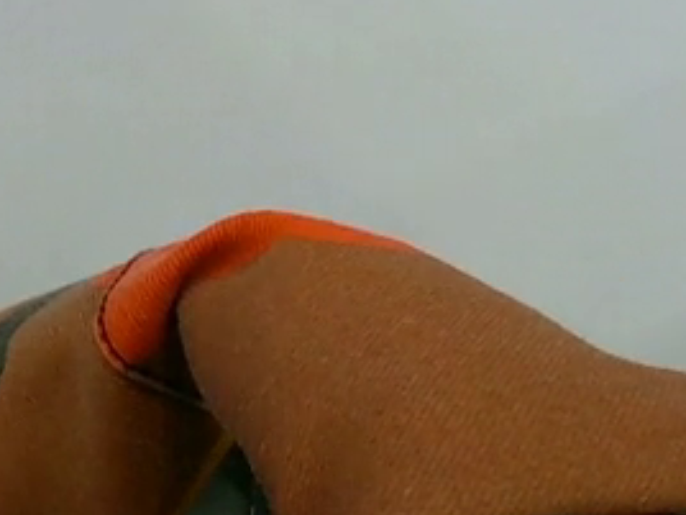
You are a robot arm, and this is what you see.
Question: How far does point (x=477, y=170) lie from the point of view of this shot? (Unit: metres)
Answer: 0.638 metres

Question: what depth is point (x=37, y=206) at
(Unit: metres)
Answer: 0.594 metres

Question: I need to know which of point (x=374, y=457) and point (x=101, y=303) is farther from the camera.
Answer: Point (x=101, y=303)

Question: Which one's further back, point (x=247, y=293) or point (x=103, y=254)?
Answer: Point (x=103, y=254)

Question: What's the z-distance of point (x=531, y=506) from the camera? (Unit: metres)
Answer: 0.095 metres

